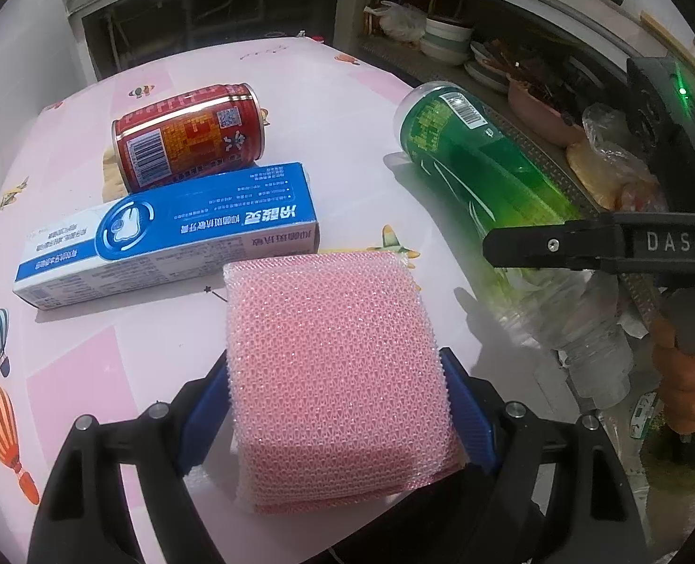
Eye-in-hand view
From the lens, the surface at (240,415) is about 8.3 centimeters away.
The distance separating the surface at (438,369) and the surface at (242,450) is roughly 7.5 centimeters.
The distance of the surface at (369,382) from the surface at (421,313) is about 3.7 centimeters.
Given the surface at (438,369) and the surface at (455,351), the farther one from the lens is the surface at (455,351).
In this image, the depth of the surface at (242,450) is roughly 8.0 centimeters.
The depth of the surface at (419,219) exceeds that of the surface at (369,382) by 8.8 centimeters.
